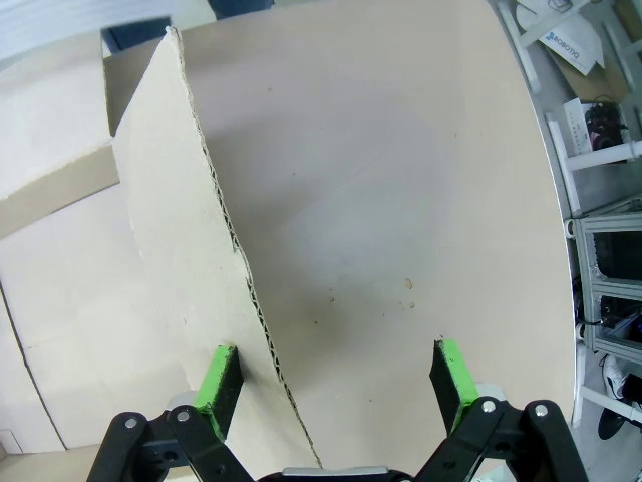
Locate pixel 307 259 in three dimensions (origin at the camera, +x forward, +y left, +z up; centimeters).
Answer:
(32.0, 0.7, -0.6)

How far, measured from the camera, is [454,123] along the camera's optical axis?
32.6 cm

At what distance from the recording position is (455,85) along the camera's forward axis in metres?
0.327

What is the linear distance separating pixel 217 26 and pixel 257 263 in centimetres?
25.2

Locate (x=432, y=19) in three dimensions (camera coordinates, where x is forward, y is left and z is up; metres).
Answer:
(0.328, -0.128, 0.254)

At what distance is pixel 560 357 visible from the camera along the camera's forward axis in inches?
12.89

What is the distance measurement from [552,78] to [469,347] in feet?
4.366

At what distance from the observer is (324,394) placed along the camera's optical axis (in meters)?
0.320

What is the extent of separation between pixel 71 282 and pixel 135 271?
7.4 centimetres

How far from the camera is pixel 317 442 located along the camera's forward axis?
32.0cm

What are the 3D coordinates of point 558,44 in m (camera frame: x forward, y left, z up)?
(1.031, -0.952, 0.814)

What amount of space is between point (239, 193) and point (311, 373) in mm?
174

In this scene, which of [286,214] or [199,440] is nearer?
[199,440]

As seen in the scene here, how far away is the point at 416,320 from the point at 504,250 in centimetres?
11.2

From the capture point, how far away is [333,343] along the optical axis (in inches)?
12.64

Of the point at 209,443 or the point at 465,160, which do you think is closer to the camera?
the point at 209,443

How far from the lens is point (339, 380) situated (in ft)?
1.052

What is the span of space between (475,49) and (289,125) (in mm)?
224

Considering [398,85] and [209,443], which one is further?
[398,85]

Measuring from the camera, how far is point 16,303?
295 mm

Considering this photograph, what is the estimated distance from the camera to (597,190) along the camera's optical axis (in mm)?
1127
